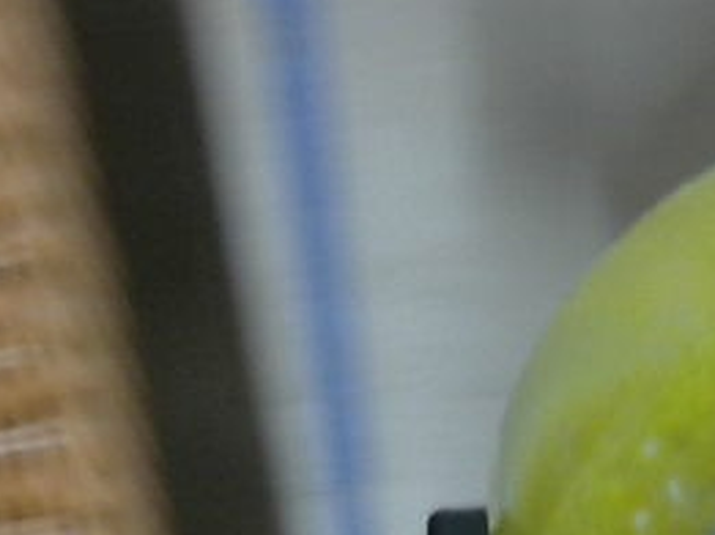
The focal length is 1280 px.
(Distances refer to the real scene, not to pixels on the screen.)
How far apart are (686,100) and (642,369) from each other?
0.152m

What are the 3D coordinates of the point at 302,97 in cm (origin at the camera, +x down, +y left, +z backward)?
(-3.6, 1.1, -27.2)

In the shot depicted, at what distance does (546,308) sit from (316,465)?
0.207 ft

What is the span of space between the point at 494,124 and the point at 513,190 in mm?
14

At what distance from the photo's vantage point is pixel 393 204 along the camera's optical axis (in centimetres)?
27.4

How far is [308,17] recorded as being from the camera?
268mm

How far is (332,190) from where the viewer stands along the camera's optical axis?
0.904 feet

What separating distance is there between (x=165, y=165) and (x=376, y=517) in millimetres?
91

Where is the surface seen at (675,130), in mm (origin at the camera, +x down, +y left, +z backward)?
(-28, -66, -262)

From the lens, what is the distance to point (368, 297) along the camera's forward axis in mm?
280

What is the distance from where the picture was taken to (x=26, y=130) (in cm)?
24.1

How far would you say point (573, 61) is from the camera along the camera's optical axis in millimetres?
262

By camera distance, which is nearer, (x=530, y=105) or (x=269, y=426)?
(x=530, y=105)

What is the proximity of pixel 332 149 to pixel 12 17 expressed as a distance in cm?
6.9

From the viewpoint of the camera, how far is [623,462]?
4.57 inches

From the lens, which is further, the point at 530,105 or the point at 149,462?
the point at 149,462

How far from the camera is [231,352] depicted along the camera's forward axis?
287 mm

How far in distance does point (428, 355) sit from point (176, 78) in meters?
0.080

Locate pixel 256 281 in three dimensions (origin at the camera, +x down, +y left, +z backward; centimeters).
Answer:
(0.3, 2.2, -28.3)

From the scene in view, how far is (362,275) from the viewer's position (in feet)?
0.914
